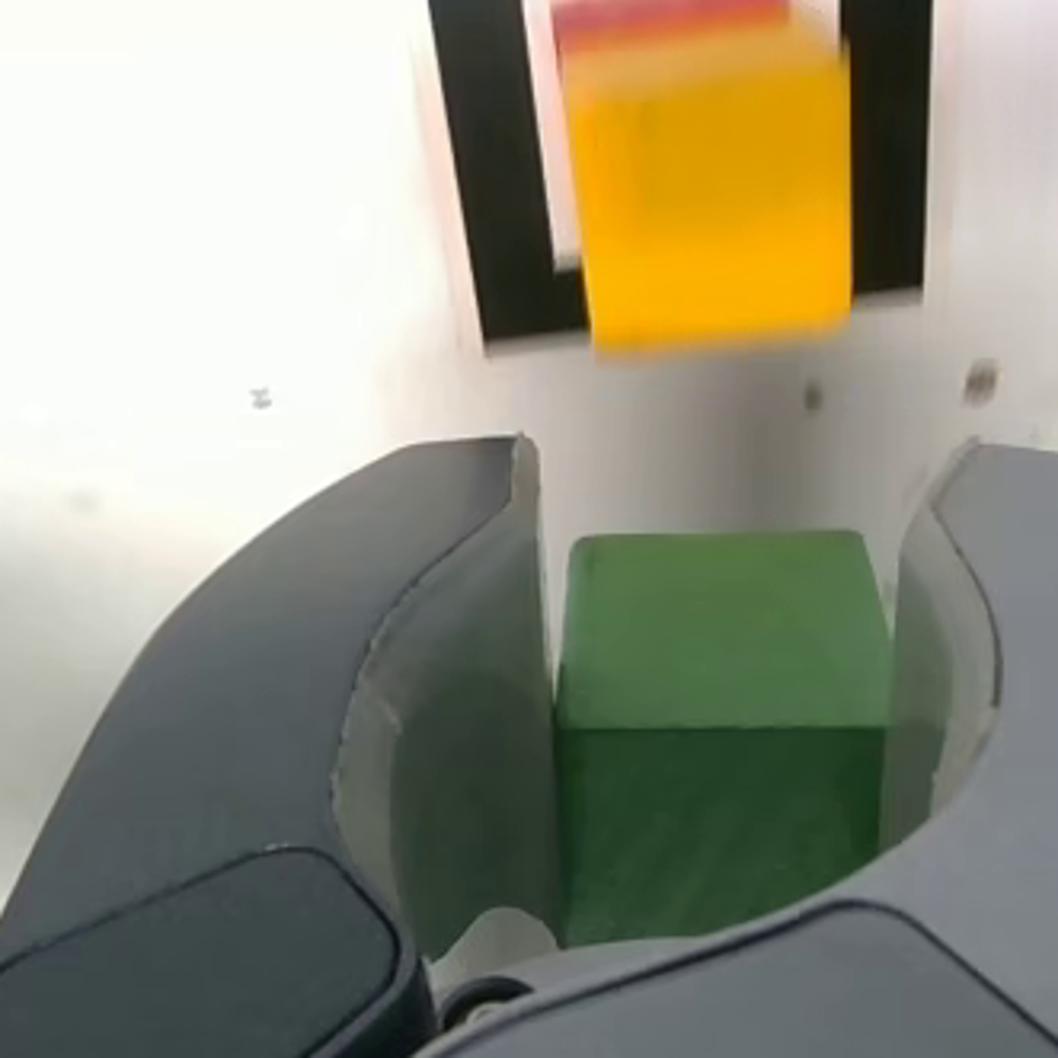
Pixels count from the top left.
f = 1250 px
From the camera, how far is the yellow cube?
Answer:
18.1 cm
What gripper opening do I need for the yellow cube?
Answer:
3.9 cm
